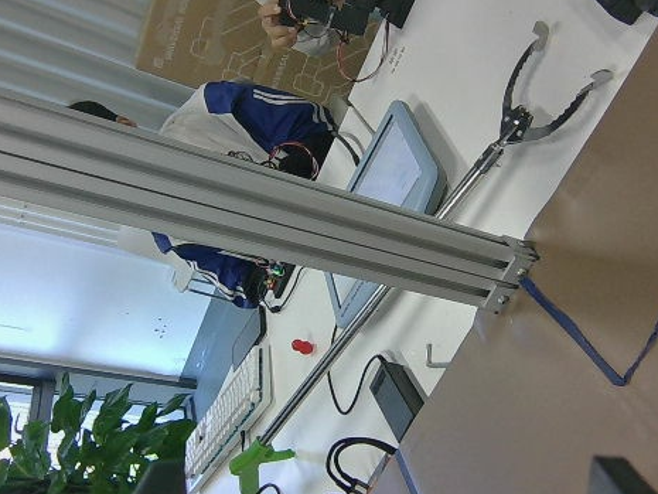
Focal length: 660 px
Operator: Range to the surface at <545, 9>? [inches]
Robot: 29.9
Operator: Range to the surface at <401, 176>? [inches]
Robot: 35.7
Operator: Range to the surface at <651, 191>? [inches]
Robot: 19.0
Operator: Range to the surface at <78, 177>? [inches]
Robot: 16.8
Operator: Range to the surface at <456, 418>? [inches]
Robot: 24.6
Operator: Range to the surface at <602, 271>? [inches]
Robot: 19.9
